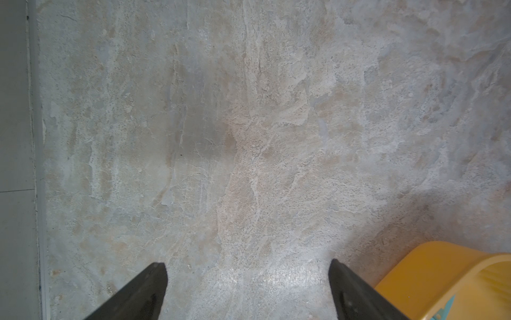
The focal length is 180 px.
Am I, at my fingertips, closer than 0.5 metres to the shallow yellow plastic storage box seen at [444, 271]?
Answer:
Yes.
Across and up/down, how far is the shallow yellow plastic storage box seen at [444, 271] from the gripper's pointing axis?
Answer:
Right 0.174 metres and down 0.062 metres.
